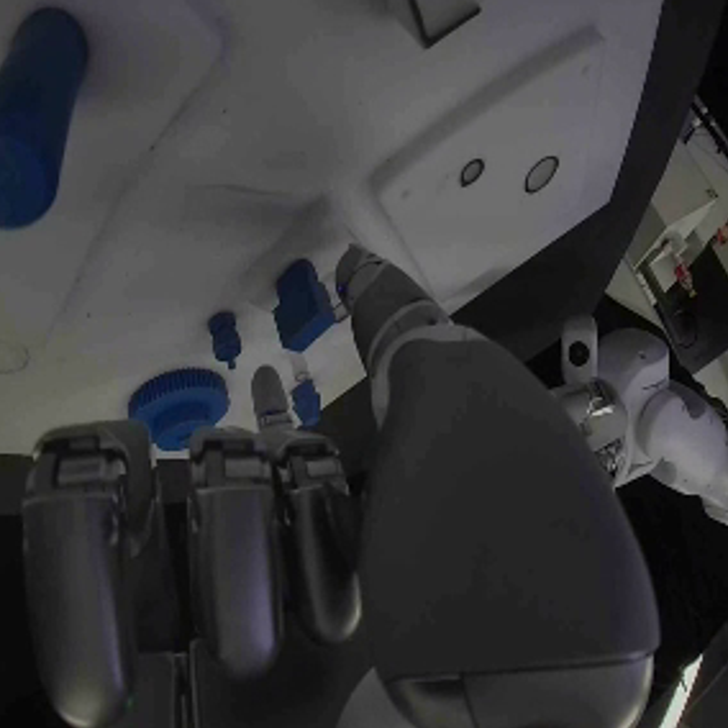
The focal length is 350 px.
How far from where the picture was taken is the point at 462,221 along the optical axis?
6.76 inches

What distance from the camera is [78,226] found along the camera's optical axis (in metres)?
0.077

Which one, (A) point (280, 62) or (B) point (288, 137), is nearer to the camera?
(A) point (280, 62)

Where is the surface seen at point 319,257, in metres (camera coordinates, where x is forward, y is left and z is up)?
(0.153, 0.020, 0.039)

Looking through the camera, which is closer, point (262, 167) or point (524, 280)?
point (262, 167)

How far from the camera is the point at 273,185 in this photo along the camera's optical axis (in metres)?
0.116

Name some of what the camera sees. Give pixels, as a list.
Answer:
- larger blue cylinder (24, 121)

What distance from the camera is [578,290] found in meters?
0.407

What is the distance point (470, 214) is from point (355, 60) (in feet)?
0.319

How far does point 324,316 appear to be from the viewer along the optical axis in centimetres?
13.3

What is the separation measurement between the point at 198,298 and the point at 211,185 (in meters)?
0.049

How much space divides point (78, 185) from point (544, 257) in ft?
1.038

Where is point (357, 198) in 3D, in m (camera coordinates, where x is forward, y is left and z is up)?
(0.138, 0.003, 0.056)

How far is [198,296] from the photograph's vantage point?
139 millimetres

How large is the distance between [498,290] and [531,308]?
11.5cm

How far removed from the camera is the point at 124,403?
16.6cm

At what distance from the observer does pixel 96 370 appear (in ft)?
0.445

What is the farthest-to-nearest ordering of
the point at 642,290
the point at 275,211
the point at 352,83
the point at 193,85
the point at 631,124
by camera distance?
the point at 642,290 > the point at 631,124 > the point at 275,211 > the point at 352,83 > the point at 193,85
